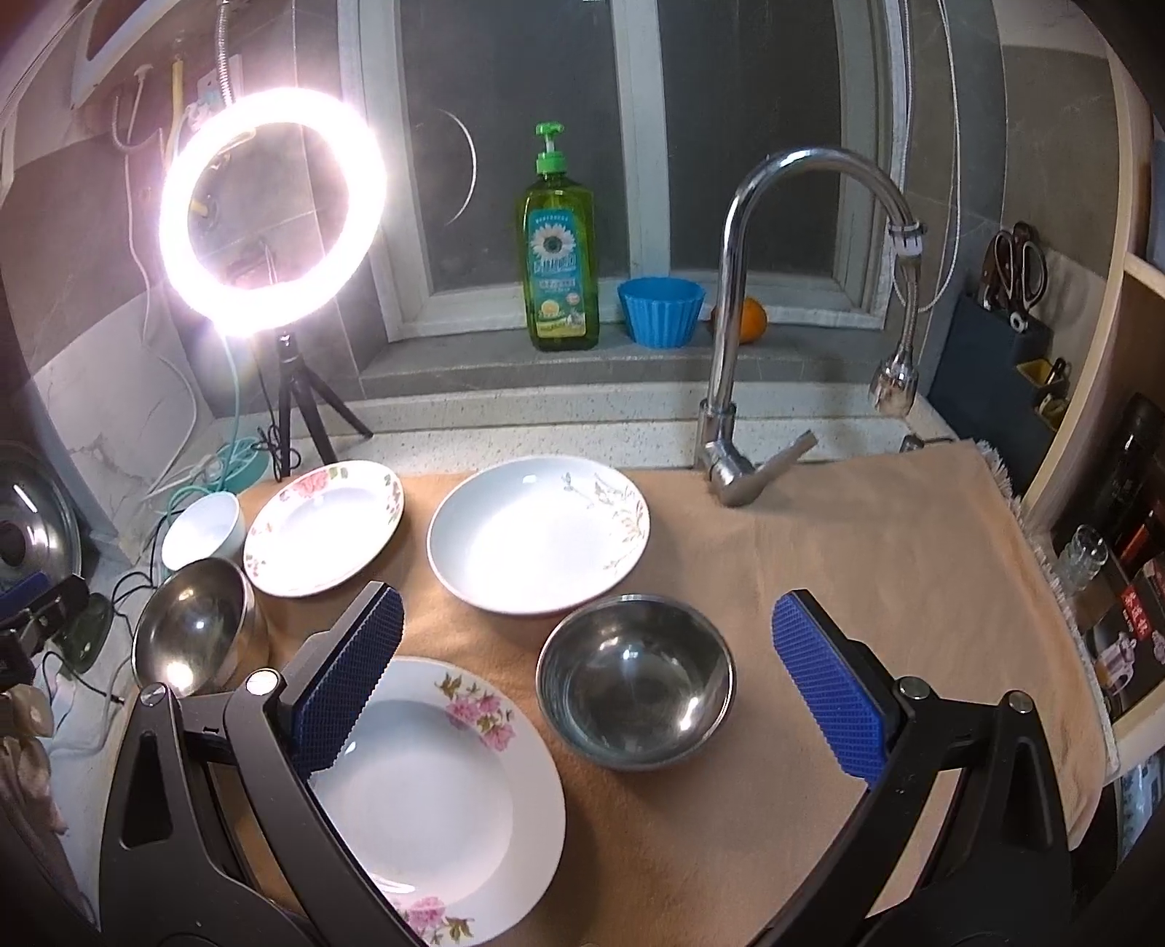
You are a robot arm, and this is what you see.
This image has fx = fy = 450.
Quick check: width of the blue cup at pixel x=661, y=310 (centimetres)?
~9 centimetres
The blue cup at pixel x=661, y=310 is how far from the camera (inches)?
~20 inches
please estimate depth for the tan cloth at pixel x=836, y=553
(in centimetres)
~34 centimetres
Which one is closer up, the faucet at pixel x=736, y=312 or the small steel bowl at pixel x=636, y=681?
the small steel bowl
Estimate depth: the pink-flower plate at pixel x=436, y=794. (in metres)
~0.21 metres
